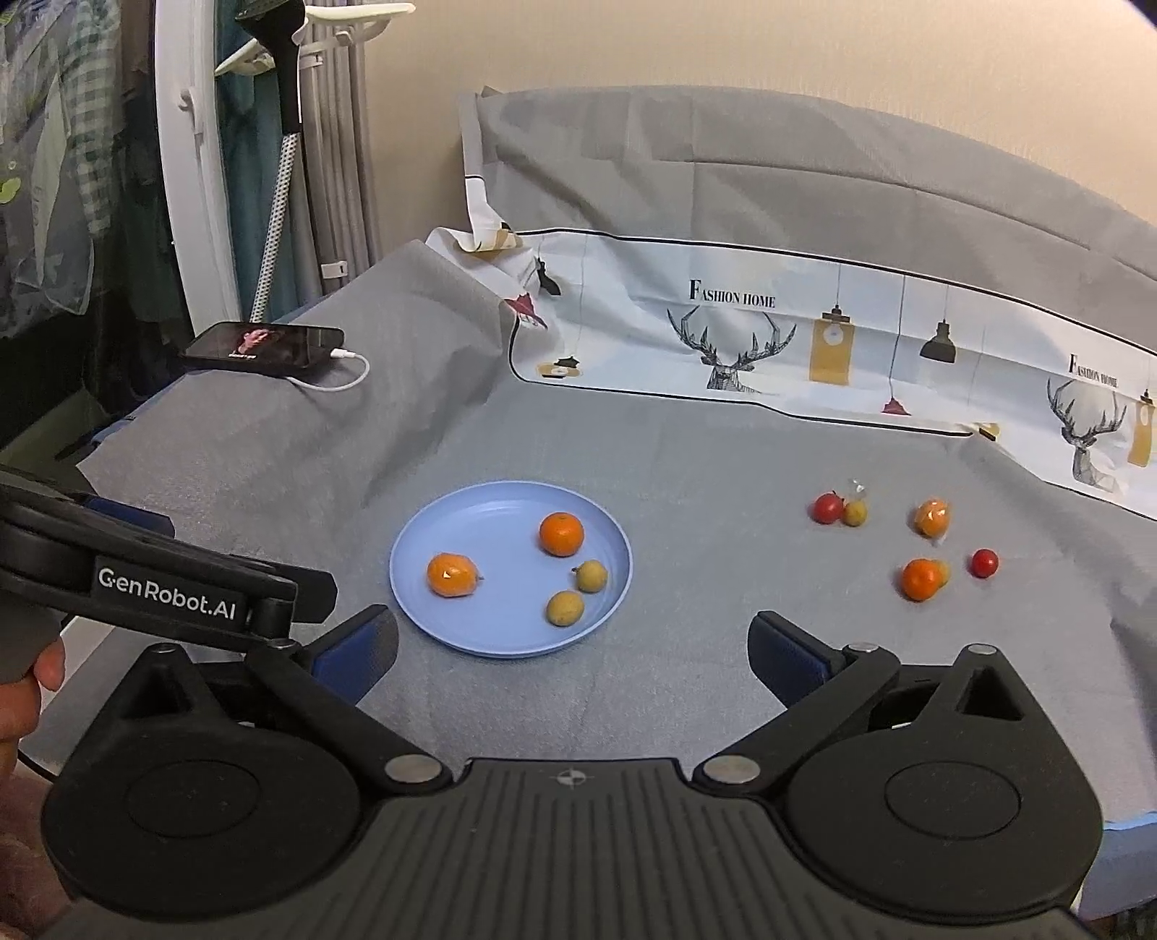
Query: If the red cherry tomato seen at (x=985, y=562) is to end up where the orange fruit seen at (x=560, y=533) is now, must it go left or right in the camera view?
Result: Left.
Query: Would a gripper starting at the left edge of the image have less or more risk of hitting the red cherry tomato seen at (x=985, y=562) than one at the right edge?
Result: Less.
